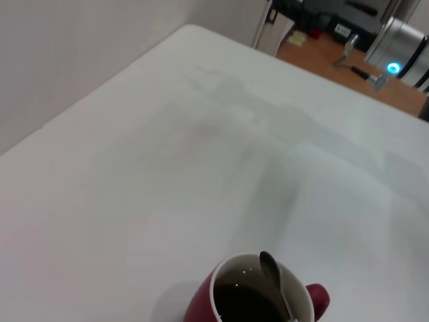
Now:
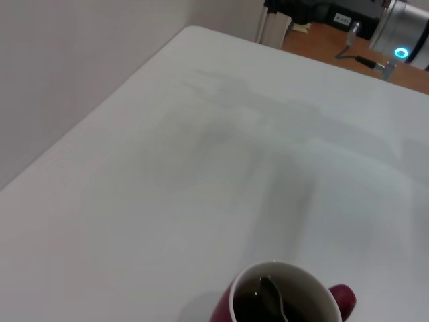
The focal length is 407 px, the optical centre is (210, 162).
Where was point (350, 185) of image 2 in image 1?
[333, 192]
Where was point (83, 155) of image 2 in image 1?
[77, 137]
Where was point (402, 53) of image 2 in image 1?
[394, 68]
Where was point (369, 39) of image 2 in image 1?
[365, 52]
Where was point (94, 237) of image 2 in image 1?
[82, 218]
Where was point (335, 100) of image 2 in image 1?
[325, 111]
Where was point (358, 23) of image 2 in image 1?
[356, 36]
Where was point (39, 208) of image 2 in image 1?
[29, 184]
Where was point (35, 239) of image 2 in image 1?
[24, 213]
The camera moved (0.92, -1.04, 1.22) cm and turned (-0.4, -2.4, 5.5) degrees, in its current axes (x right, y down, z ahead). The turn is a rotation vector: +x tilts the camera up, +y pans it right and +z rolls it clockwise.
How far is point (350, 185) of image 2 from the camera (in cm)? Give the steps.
In image 1: (333, 192)
Lens distortion: small
Without the rotation = (333, 192) rotated by (0.4, 2.4, -5.5) degrees = (354, 177)
Disparity in y = 177 - 185 = -8 px, too small to triangulate
Depth by eye ≈ 51.8 cm
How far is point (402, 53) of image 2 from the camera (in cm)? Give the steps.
In image 1: (394, 68)
Lens distortion: small
Without the rotation = (394, 68) rotated by (0.4, 2.4, -5.5) degrees = (405, 45)
Disparity in y = 45 - 53 = -8 px, too small to triangulate
Depth by eye ≈ 35.4 cm
